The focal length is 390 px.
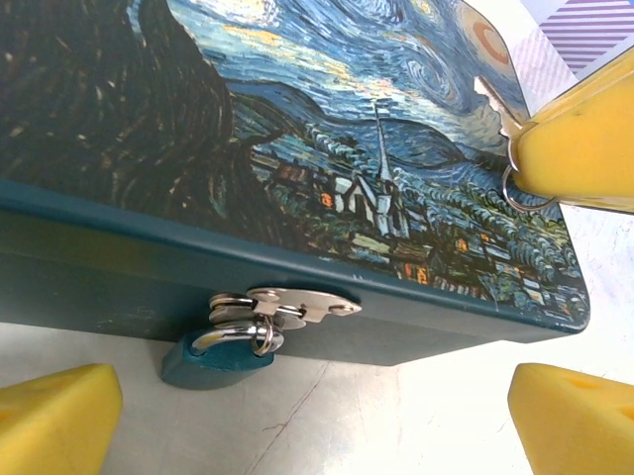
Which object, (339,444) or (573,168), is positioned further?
(339,444)

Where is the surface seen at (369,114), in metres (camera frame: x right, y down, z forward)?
(0.013, -0.028, 0.088)

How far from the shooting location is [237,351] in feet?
0.32

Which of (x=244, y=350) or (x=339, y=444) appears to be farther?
(x=339, y=444)

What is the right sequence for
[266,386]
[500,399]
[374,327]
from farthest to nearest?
[500,399] > [266,386] > [374,327]

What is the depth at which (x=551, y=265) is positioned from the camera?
4.05 inches

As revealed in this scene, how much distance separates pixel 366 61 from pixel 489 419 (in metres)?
0.16

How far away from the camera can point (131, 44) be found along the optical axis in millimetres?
62

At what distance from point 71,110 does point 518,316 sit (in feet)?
0.30

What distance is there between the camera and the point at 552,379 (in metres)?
0.08

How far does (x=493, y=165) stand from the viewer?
0.11 metres

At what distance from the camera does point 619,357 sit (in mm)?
257

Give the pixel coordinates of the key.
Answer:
(495,104)

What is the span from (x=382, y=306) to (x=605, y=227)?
358mm

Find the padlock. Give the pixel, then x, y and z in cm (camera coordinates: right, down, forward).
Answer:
(213, 361), at (-2.4, 3.0, 9.6)

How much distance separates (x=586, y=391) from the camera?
74 mm

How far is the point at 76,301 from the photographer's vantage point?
8.6 cm

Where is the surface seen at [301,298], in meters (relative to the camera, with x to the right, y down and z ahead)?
(-0.002, 0.011, 0.071)

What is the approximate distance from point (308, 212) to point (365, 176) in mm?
18
